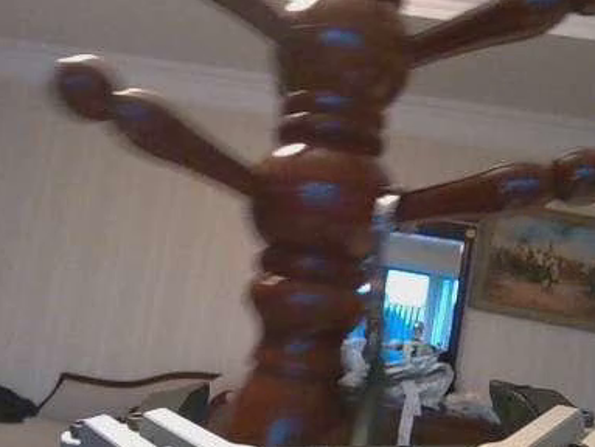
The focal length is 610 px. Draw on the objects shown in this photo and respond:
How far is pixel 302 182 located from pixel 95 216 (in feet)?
11.319

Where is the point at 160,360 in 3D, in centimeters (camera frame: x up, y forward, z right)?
(-77.1, 341.4, -76.4)

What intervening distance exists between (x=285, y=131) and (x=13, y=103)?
383.8cm

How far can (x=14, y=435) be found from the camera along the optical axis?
9.531ft

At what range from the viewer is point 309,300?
328mm

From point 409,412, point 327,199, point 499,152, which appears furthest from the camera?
point 499,152

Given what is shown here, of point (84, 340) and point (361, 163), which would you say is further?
point (84, 340)

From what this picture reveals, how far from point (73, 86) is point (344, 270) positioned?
0.539ft

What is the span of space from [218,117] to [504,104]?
62.68 inches

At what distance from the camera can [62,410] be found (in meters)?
3.339

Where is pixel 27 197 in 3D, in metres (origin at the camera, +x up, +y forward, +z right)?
(0.148, 3.642, -1.585)

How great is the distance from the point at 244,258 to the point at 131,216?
0.714 metres

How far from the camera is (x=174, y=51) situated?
3.442 meters

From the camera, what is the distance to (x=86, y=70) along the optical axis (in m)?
0.297

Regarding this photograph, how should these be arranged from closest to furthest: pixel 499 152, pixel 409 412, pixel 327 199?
pixel 327 199
pixel 409 412
pixel 499 152

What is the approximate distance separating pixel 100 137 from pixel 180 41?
0.773m

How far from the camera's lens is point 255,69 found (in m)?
3.477

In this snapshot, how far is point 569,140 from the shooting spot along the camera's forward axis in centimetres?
328.9

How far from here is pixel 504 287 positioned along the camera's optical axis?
324.6cm

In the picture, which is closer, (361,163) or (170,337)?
(361,163)

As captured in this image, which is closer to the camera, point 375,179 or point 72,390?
point 375,179

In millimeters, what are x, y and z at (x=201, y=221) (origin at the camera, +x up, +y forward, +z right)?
(11, 3503, -546)

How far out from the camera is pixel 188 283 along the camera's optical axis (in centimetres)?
346.1
